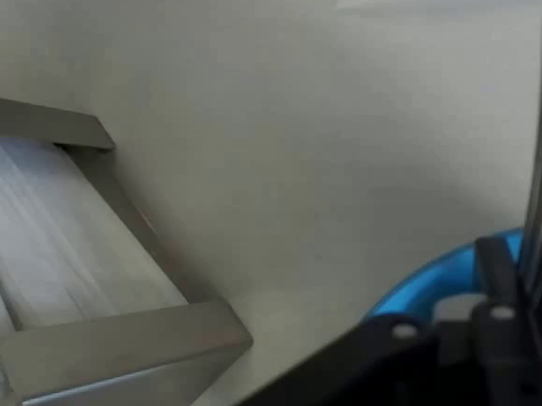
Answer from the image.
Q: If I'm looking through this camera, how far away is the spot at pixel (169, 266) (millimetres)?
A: roughly 319 millimetres
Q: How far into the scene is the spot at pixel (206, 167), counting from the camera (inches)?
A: roughly 12.4 inches
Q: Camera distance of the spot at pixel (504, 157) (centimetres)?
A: roughly 24.3 centimetres
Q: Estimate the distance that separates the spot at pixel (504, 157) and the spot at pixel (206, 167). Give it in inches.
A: roughly 5.3 inches
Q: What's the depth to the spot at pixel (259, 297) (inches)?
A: roughly 11.8 inches
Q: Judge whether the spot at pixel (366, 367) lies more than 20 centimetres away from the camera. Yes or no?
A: no
